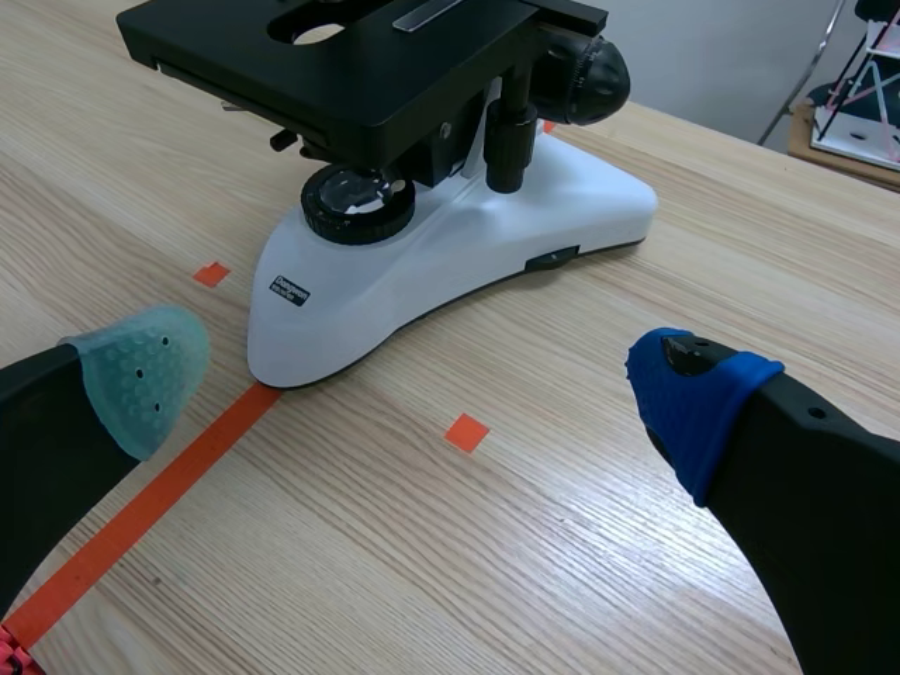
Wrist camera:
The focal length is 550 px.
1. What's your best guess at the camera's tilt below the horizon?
53°
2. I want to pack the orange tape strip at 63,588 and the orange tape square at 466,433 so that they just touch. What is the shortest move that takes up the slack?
0.101 metres
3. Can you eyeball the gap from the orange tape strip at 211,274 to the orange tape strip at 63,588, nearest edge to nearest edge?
0.093 metres
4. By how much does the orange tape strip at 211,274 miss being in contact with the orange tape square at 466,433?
0.193 metres
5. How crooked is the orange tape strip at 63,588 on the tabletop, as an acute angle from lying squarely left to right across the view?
56°
